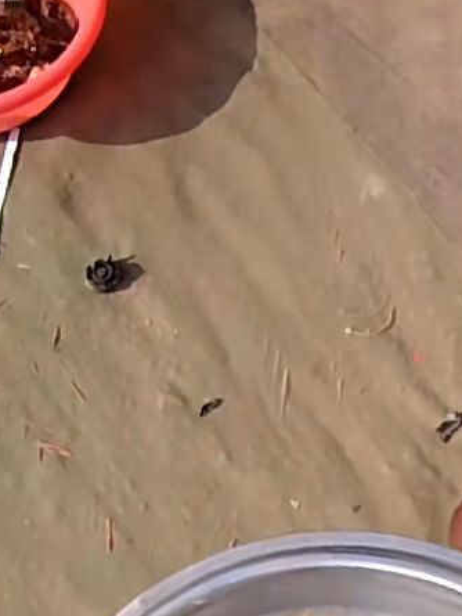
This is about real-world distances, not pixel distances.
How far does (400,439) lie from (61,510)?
0.273 m

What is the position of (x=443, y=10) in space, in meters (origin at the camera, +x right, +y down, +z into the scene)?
(0.222, -0.311, 0.810)

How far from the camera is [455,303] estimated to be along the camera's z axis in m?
0.684

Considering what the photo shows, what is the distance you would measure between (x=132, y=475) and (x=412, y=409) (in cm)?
23.4

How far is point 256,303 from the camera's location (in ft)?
2.200

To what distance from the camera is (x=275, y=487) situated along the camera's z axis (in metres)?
0.619

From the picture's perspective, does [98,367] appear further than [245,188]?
No

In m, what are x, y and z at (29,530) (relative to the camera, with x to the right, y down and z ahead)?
(-0.151, 0.166, 0.593)

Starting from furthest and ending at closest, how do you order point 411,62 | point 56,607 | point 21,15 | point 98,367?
1. point 411,62
2. point 21,15
3. point 98,367
4. point 56,607

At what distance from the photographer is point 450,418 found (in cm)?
65.0

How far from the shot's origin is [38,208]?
26.85 inches

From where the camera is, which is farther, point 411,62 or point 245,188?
point 411,62

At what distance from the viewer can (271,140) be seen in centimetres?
73.4

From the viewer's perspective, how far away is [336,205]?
0.711 m

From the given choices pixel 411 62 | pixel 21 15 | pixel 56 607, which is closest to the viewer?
pixel 56 607

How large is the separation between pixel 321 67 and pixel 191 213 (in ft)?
0.684

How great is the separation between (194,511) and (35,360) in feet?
0.572

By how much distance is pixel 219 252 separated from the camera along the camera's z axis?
2.246 ft

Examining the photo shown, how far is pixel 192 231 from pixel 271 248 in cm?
7.1

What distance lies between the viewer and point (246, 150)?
724 millimetres

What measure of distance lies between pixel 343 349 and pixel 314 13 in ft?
1.171

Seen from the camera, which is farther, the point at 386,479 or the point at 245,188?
the point at 245,188

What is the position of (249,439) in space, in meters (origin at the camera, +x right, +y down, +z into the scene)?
(0.014, 0.104, 0.630)
